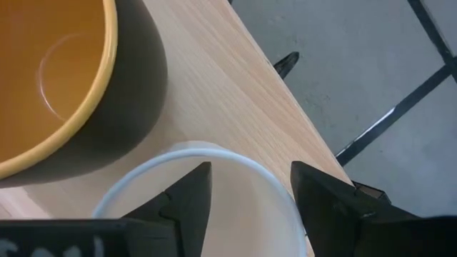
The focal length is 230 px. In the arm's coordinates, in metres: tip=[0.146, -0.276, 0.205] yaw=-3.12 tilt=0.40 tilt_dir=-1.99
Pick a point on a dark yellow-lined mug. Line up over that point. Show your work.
Dark yellow-lined mug: pixel (83, 63)
Spot straight below the gripper: (226, 154)
Offset right in the picture ≈ -0.102 m
Offset up in the picture ≈ 0.064 m
Picture right, in the arm's axes = (cos(yaw), sin(yaw)) = (cos(-3.12), sin(-3.12)) = (-1.000, -0.022)
Picture up, in the arm's axes = (-sin(yaw), cos(yaw)) = (0.022, -1.000)
Move = offset right · picture right + offset up · picture up = -0.102 · (-1.000, -0.022) + 0.064 · (0.022, -1.000) = (0.103, -0.062) m
Goal = tip + move = (0.146, -0.276) + (0.103, -0.062) = (0.249, -0.338) m
Length of the move = √(0.103² + (-0.062)²) = 0.120 m
Lined up to begin with (within 0.02 m)? 0.120 ≥ 0.02, so no
